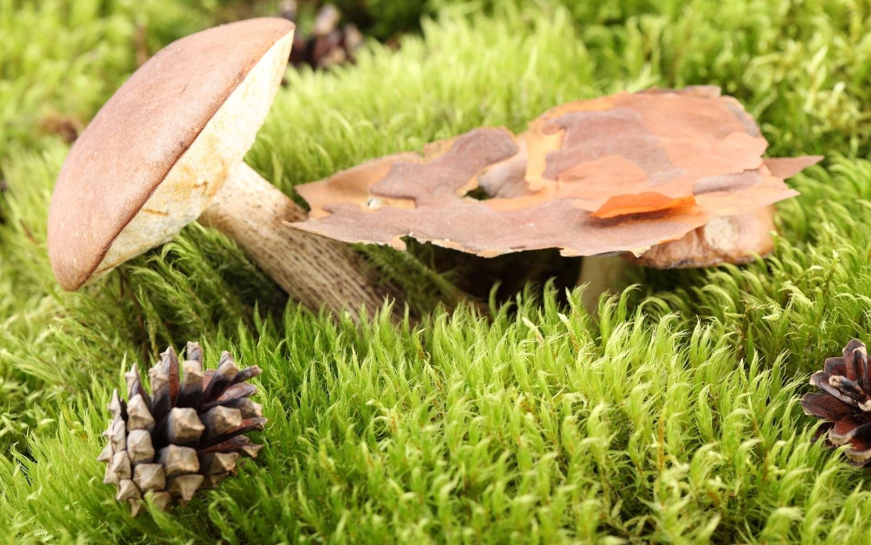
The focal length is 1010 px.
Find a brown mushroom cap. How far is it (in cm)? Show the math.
Position in the image: (163, 146)
Edges: (56, 274), (278, 18)
Apparent size = sqrt((278 - 56)^2 + (274 - 18)^2) = 339 px
Actual size: about 7.8 cm
Distance = focal length * actual size / apparent size = 1010 * 7.8 / 339 = 23.2 cm
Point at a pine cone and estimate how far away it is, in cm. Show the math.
Position in the image: (180, 428)
Edges: (114, 484), (255, 365)
Apparent size = sqrt((255 - 114)^2 + (484 - 365)^2) = 185 px
Actual size: about 3.8 cm
Distance = focal length * actual size / apparent size = 1010 * 3.8 / 185 = 20.7 cm
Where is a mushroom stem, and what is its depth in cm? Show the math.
Position in the image: (291, 246)
Edges: (219, 190), (399, 316)
Apparent size = sqrt((399 - 219)^2 + (316 - 190)^2) = 220 px
Actual size: about 5.9 cm
Distance = focal length * actual size / apparent size = 1010 * 5.9 / 220 = 27.1 cm
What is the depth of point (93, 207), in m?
0.231
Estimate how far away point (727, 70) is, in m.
0.337
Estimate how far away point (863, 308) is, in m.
0.241
